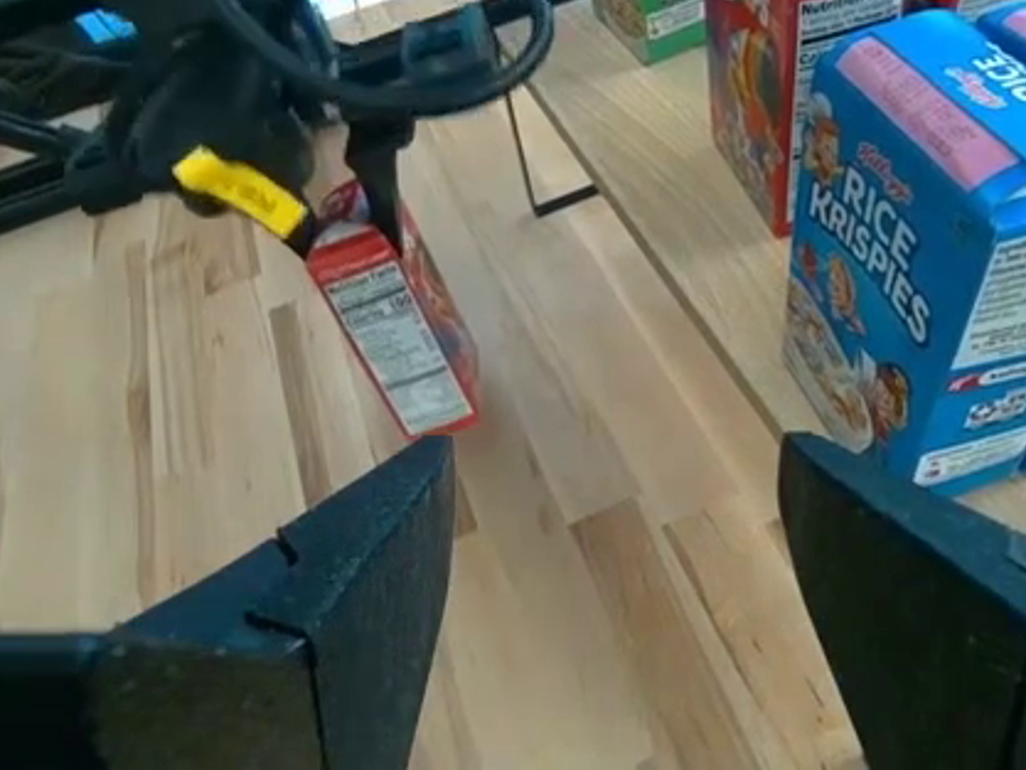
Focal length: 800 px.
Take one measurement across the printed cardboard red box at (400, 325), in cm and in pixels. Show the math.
Physical size: about 13.8 cm
Edges: (334, 192), (453, 430)
Size in pixels = sqrt((453 - 334)^2 + (430 - 192)^2) = 266 px
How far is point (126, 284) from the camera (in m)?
0.62
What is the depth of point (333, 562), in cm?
7.0
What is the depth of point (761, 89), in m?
0.29
